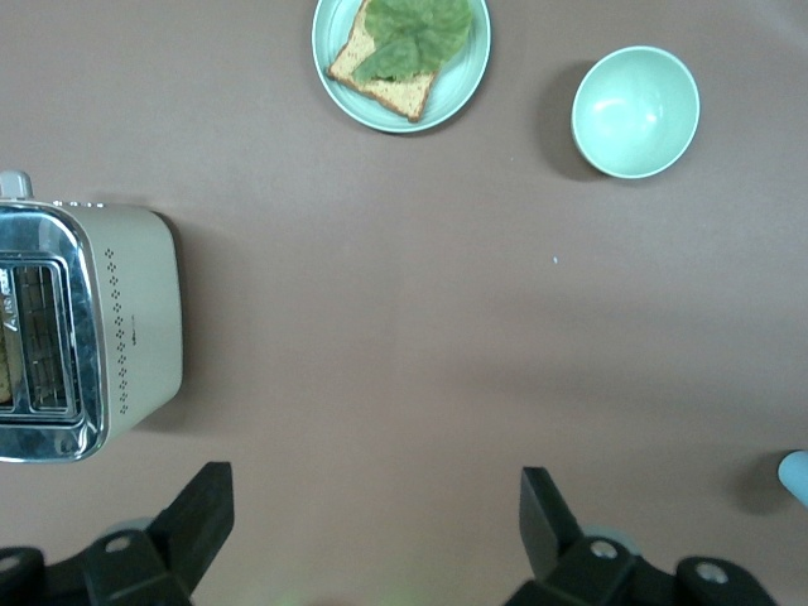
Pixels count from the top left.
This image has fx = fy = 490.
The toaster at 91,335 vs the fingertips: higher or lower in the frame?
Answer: In the frame, the toaster at 91,335 appears higher than the fingertips.
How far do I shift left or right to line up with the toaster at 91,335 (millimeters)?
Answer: 284 millimeters to the left, roughly.
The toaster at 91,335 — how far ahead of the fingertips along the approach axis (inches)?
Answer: 11.3 inches from the fingertips.
